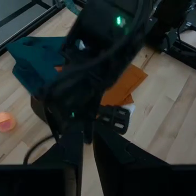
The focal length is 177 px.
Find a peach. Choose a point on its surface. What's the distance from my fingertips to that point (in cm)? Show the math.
Where the fingertips would meet: pixel (88, 130), depth ≈ 11.0 cm
Peach: pixel (4, 121), depth ≈ 43.4 cm
Forward = object depth − fingertip depth = 43.4 − 11.0 = 32.4 cm
Right of the fingertips ≈ -17.8 cm
Down from the fingertips ≈ 3.4 cm
Total distance = √(forward² + right² + down²) = √(32.4² + (-17.8)² + 3.4²) = 37.1 cm
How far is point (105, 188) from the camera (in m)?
0.08
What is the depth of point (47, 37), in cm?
62.5
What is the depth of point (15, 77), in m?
0.55
